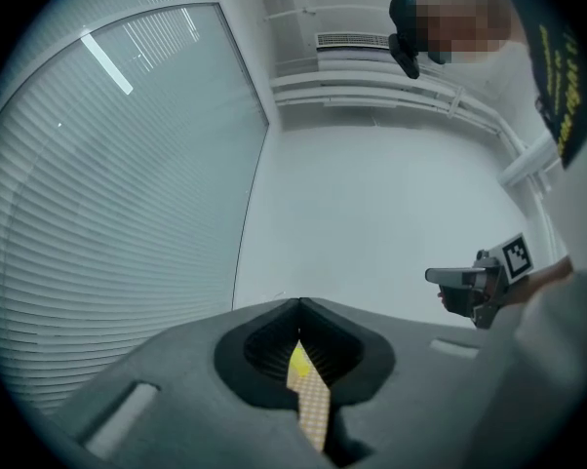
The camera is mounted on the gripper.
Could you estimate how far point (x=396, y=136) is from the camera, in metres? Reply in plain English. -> Looks like 1.20 m.
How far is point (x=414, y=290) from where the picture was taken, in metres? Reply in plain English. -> Somewhere near 0.79 m.
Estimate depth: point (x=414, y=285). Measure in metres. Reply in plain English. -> 0.80 m or so.
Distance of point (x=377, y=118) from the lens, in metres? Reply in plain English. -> Approximately 1.33 m.
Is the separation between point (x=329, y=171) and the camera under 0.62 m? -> No
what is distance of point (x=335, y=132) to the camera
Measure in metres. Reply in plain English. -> The depth is 1.37 m.
